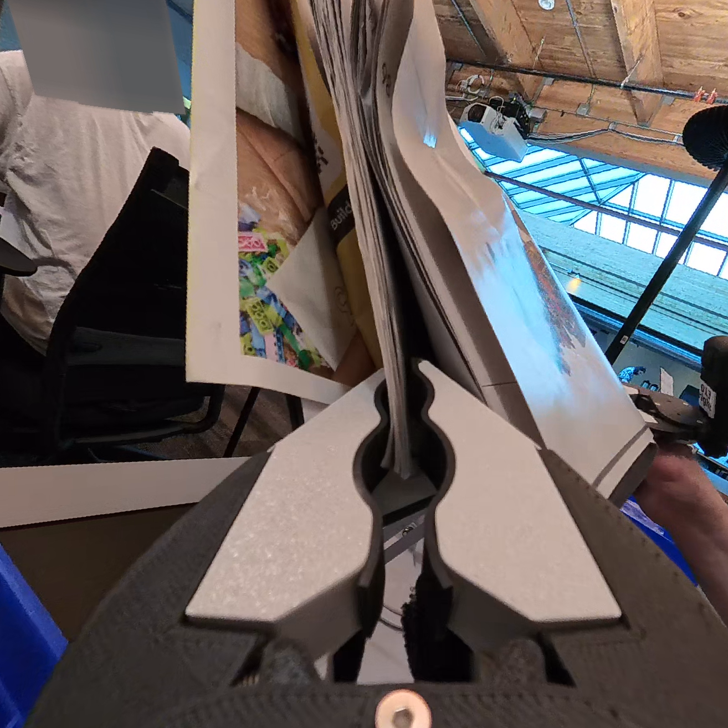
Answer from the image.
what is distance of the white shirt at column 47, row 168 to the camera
0.983 metres
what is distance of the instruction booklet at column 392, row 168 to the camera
0.141 metres
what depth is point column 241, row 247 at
0.129 metres
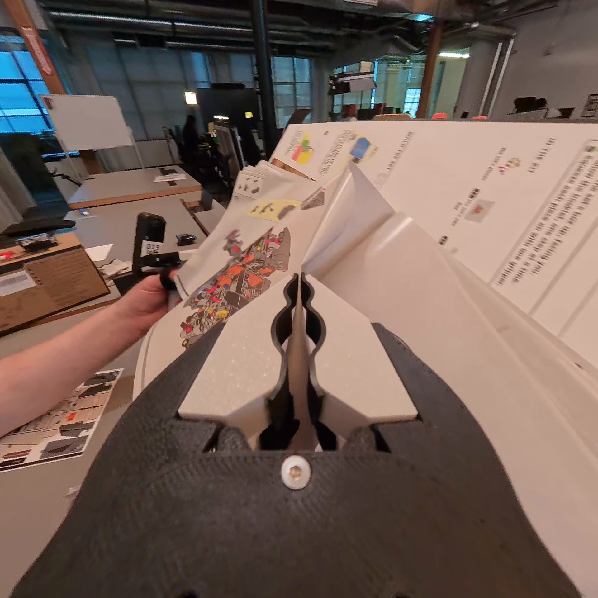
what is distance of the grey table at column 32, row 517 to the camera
0.309 metres
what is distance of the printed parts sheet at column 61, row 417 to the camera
0.414 metres
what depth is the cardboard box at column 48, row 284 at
0.599 metres
